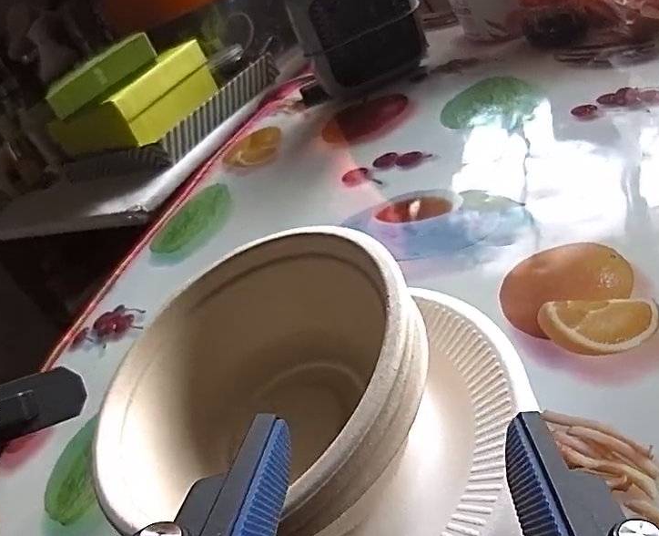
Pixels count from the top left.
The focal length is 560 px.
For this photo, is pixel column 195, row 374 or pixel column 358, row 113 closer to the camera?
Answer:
pixel column 195, row 374
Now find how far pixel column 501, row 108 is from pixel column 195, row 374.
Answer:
around 12.0 inches
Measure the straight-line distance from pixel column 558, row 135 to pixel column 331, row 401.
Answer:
around 9.7 inches
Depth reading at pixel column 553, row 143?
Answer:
around 13.4 inches
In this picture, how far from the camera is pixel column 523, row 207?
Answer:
around 12.0 inches
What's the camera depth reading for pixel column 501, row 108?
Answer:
around 15.9 inches
